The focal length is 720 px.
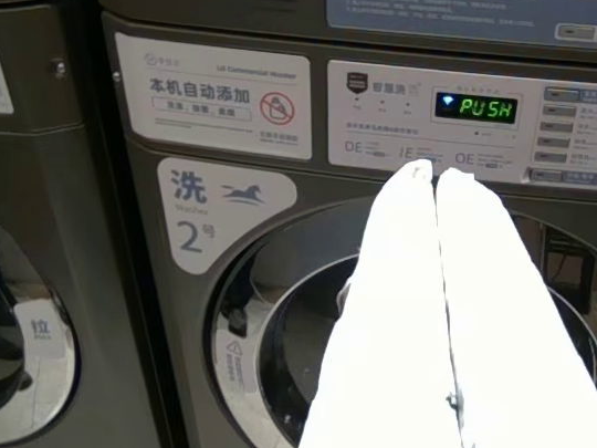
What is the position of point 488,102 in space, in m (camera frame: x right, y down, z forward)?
(0.163, -0.105, 0.613)

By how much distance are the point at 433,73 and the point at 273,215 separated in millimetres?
227

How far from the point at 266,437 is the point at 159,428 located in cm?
21.8

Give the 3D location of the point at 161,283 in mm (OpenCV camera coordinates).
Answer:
(-158, 70, 873)

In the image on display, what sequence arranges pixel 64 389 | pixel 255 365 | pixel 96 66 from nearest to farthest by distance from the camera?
pixel 96 66
pixel 255 365
pixel 64 389

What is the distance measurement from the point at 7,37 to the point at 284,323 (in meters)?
0.41

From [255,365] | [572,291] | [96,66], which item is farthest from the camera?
[255,365]

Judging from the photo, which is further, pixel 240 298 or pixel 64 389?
pixel 64 389

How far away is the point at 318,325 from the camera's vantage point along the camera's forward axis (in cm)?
83.6

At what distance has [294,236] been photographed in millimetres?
762

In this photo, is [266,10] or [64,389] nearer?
[266,10]

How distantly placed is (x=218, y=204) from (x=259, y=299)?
133 millimetres

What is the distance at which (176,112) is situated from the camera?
2.328 ft

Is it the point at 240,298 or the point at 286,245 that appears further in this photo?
the point at 240,298

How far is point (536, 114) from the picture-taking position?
609 millimetres

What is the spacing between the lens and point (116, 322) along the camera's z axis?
95.0cm

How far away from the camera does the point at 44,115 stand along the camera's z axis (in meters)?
0.77

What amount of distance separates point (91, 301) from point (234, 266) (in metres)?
0.22

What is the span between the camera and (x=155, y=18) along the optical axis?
658 millimetres

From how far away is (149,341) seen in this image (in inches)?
39.68

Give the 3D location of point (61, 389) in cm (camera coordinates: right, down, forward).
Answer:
(-32.0, 22.6, 102.0)

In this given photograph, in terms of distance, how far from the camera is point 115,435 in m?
1.07

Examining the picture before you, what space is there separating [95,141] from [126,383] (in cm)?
36.8
